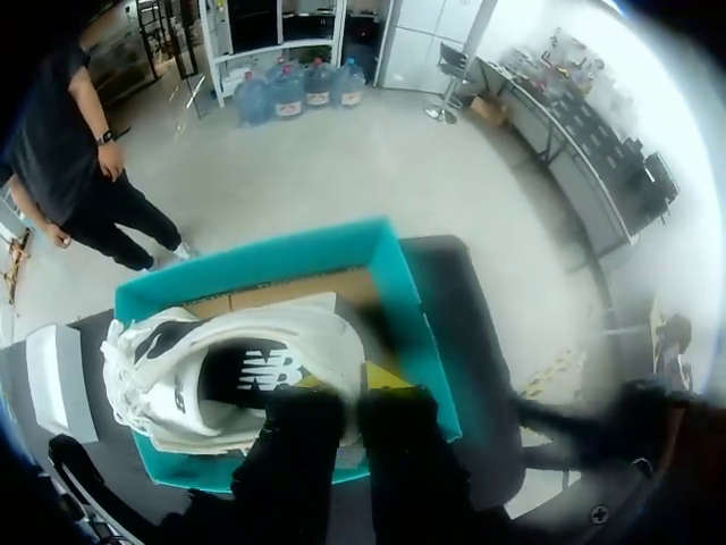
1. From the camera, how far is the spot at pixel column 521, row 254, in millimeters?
From the viewpoint of this photo, the spot at pixel column 521, row 254 is 1477 millimeters away.
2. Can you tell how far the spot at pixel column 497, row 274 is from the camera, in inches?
Looking through the camera, the spot at pixel column 497, row 274 is about 54.7 inches away.
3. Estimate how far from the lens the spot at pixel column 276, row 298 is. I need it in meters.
The spot at pixel column 276, row 298 sits 0.389 meters from the camera.
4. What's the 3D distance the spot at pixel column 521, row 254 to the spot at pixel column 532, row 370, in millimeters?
Measured point to point, the spot at pixel column 521, row 254 and the spot at pixel column 532, row 370 are 846 millimeters apart.
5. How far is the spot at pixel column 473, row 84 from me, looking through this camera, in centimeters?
The spot at pixel column 473, row 84 has a depth from the camera of 188.0 centimeters.
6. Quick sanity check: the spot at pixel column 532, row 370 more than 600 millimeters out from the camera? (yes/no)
Yes
